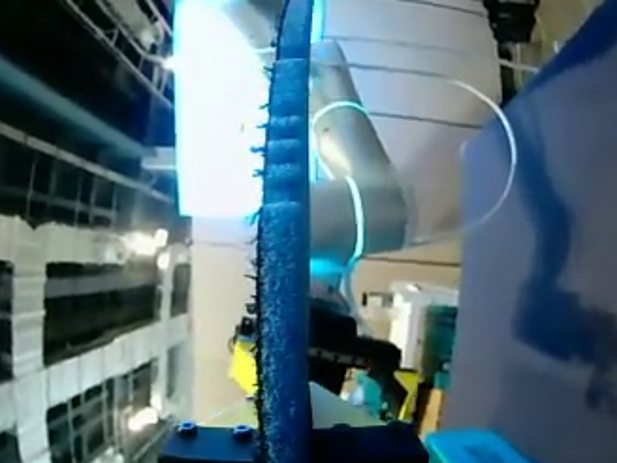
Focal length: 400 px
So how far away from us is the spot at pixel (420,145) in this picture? Around 217.3 cm.
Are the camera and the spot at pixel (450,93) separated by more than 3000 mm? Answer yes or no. No.
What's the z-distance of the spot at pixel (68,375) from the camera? Around 432.1 cm.
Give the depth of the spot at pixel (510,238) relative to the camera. Around 70.0 cm.
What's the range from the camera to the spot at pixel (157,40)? Around 564.3 cm.
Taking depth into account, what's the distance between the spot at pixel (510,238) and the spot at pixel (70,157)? Around 528.5 cm.
